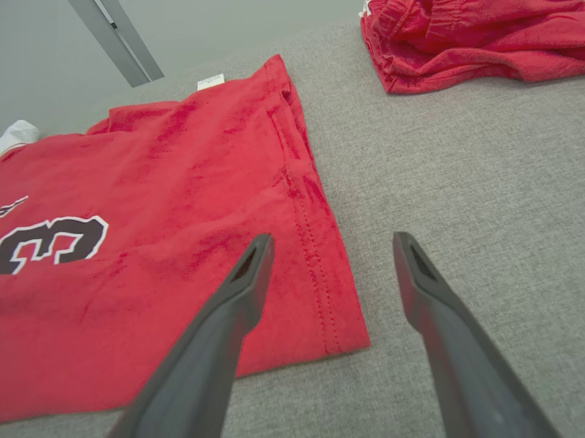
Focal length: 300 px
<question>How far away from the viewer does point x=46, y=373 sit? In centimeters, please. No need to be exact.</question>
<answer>15 cm</answer>
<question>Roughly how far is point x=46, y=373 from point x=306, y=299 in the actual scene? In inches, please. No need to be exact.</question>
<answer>5 in</answer>
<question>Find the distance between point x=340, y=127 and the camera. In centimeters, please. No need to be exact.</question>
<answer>21 cm</answer>
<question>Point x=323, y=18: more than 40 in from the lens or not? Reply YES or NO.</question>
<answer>NO</answer>
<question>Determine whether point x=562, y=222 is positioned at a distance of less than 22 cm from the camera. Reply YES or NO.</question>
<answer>YES</answer>
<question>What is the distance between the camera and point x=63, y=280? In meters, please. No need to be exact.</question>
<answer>0.17 m</answer>
